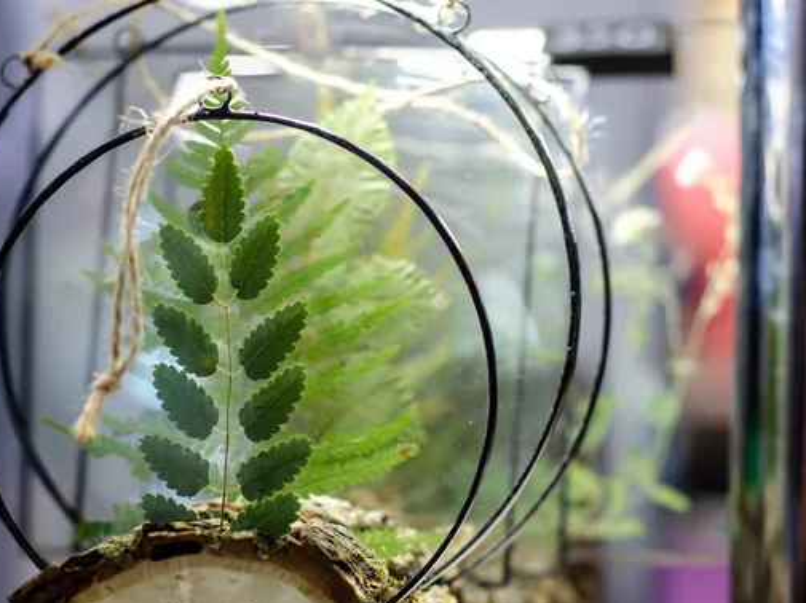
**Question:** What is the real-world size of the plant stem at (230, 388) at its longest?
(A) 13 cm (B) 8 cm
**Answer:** (B)

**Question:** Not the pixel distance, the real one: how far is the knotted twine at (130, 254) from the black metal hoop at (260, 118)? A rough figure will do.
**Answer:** 5 cm

